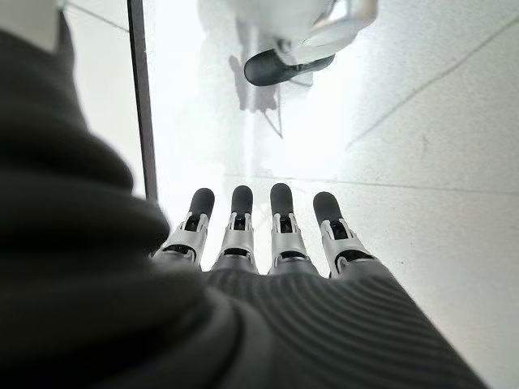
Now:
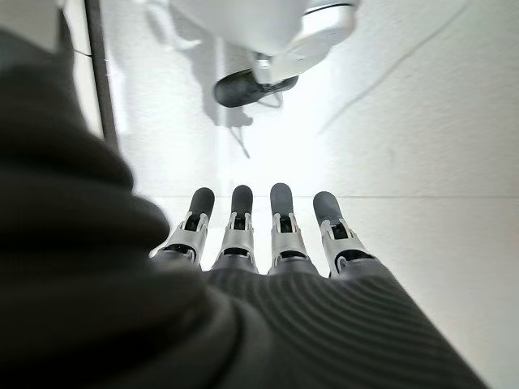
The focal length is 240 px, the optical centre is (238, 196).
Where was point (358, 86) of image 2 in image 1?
[397, 68]
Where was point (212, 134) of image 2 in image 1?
[240, 113]
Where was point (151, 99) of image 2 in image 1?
[183, 76]
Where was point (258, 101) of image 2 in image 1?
[290, 80]
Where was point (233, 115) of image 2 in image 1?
[263, 94]
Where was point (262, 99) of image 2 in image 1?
[293, 78]
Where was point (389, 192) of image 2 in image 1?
[418, 182]
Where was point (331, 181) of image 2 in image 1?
[356, 167]
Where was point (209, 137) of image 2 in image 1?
[237, 116]
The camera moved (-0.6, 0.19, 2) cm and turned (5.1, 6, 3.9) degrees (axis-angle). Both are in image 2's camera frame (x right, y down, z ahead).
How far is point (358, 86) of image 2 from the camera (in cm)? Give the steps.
Match in image 1: (397, 68)
Lens distortion: small
With the camera's turn undone = (397, 68) rotated by (-5.1, -6, -3.9) degrees = (350, 92)
Disparity in x = 350 − 358 = -8 px, too small to triangulate
Depth ≈ 46.3 cm
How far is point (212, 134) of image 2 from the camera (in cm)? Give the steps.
Match in image 1: (240, 113)
Lens distortion: small
With the camera's turn undone = (240, 113) rotated by (-5.1, -6, -3.9) degrees = (210, 137)
Disparity in y = 137 − 134 = 3 px, too small to triangulate
Depth ≈ 51.1 cm
